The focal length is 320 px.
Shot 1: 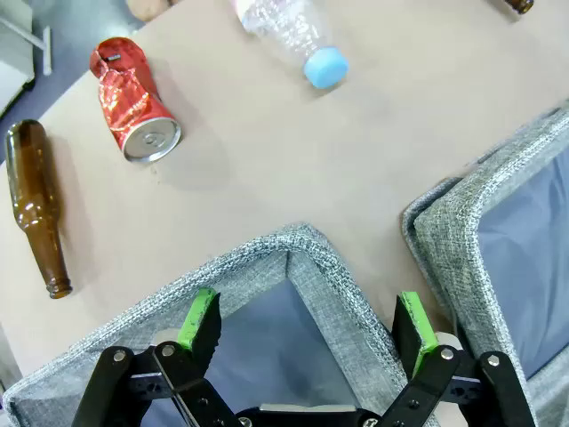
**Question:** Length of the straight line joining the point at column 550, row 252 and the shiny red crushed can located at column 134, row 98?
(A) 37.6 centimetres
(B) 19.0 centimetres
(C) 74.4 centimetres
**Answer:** (A) 37.6 centimetres

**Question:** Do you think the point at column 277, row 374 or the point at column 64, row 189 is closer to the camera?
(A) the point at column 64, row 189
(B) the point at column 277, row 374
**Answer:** (B) the point at column 277, row 374

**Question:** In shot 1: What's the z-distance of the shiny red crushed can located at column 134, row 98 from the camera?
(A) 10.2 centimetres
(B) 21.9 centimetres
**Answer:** (B) 21.9 centimetres

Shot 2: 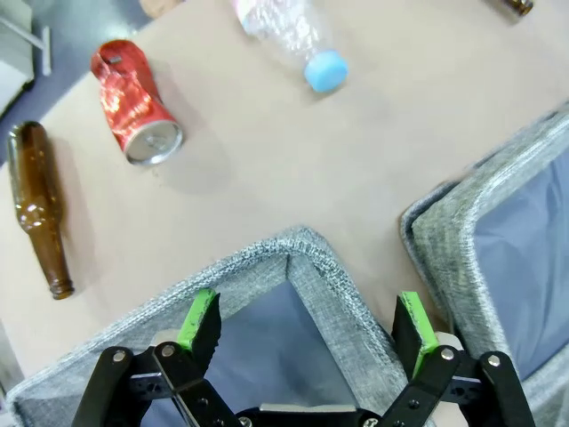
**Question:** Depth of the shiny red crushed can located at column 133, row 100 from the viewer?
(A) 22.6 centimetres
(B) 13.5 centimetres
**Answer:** (A) 22.6 centimetres

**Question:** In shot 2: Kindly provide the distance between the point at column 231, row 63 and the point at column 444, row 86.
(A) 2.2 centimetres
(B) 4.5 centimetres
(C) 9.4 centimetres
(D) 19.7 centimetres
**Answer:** (D) 19.7 centimetres

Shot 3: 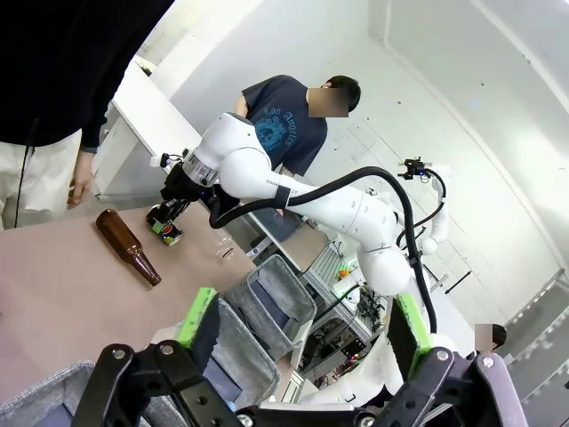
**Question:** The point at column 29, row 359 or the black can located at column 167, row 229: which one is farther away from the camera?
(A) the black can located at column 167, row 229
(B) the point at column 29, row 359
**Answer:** (A) the black can located at column 167, row 229

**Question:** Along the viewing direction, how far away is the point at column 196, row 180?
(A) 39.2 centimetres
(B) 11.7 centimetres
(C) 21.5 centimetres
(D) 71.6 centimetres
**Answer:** (D) 71.6 centimetres

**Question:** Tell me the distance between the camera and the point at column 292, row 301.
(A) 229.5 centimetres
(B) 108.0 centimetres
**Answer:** (B) 108.0 centimetres

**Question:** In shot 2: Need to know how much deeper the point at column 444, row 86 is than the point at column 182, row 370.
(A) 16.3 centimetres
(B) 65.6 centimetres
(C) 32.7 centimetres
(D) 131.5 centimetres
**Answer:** (A) 16.3 centimetres

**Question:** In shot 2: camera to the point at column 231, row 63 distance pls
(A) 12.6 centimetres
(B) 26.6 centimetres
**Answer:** (B) 26.6 centimetres

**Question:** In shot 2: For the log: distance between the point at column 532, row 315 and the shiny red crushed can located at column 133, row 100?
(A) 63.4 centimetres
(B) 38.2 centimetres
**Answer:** (B) 38.2 centimetres

